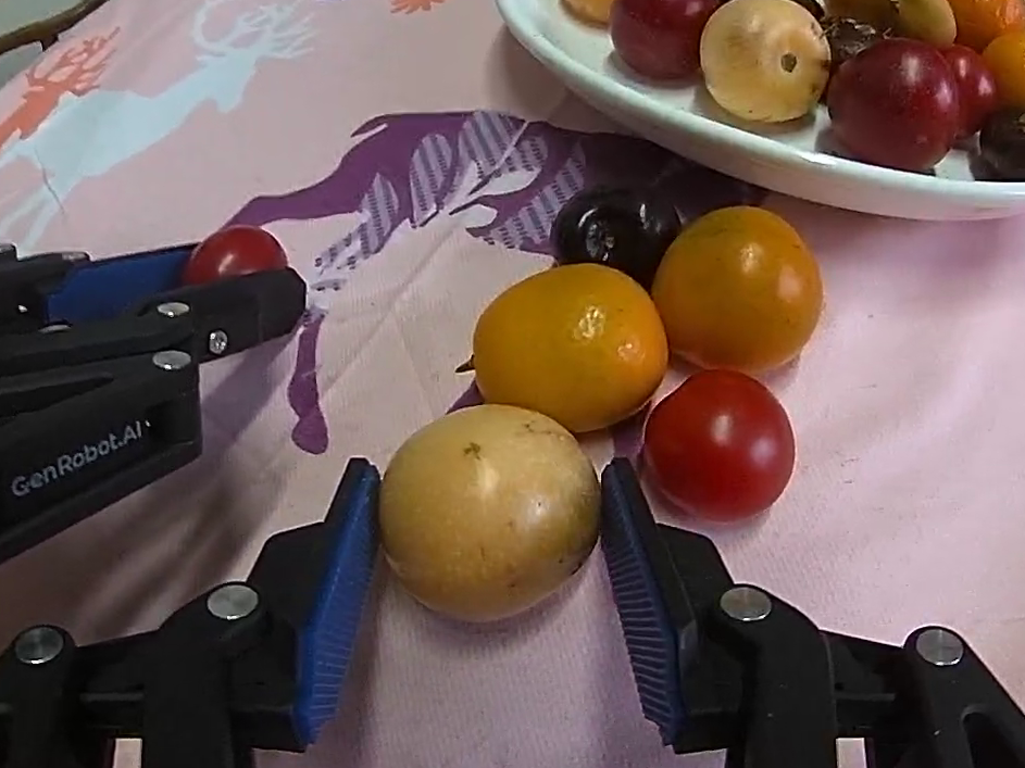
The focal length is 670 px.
1. Considering only horizontal position, should the white plate at 774,156 be moved right or left to be centred in the frame?
left
2. To place the cloth at 1010,495 at the tan round fruit at 490,495, which direction across the image would it travel, left or right?
left
3. Toward the white plate at 774,156 in the image: is the cloth at 1010,495 moved up or down?
up
4. Is the width of the tan round fruit at 490,495 over 2 centimetres?
yes
5. Vertically in the frame, which direction is the tan round fruit at 490,495 from the white plate at 774,156: down or up?
down
